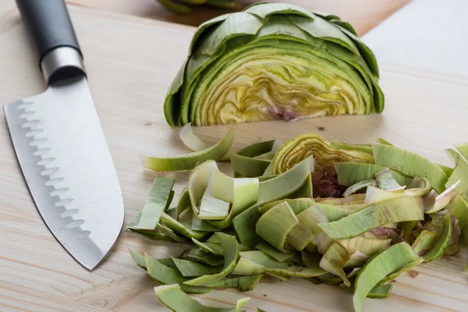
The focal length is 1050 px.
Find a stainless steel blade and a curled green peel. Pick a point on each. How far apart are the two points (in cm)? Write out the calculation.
Stainless steel blade: at (69, 168), depth ≈ 59.9 cm
Curled green peel: at (375, 217), depth ≈ 52.8 cm
Offset in the image plane ≈ 16.7 cm
Depth offset = 59.9 − 52.8 = 7.1 cm
Straight-line distance = √(offset in the image plane² + depth offset²) = √(16.7² + 7.1²) = 18.1 cm
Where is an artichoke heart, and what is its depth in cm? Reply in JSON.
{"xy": [320, 159], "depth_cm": 58.5}
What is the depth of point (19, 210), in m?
0.577
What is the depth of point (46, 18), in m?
0.690
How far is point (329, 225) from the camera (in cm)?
51.9
